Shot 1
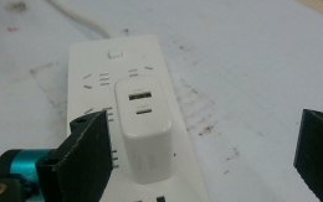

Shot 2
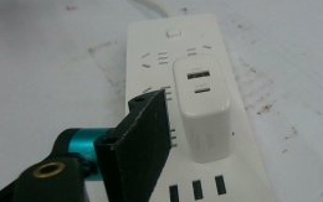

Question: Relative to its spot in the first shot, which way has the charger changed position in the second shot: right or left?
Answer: right

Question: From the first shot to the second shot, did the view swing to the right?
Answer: no

